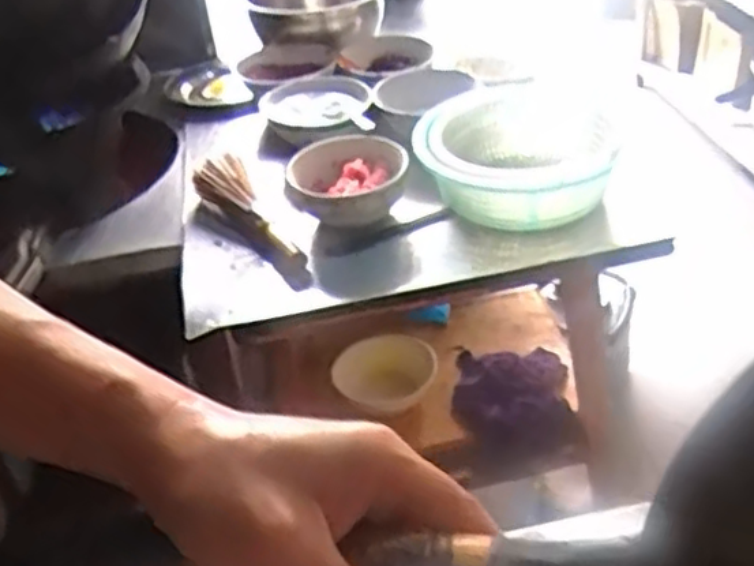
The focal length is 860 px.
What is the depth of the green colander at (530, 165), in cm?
114.3
